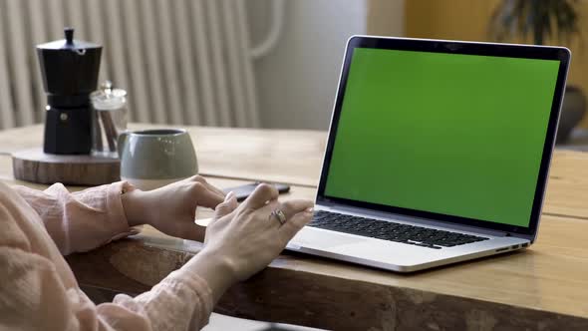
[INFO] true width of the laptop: 33 cm
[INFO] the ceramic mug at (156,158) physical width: 10 cm
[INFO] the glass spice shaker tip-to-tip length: 11 cm
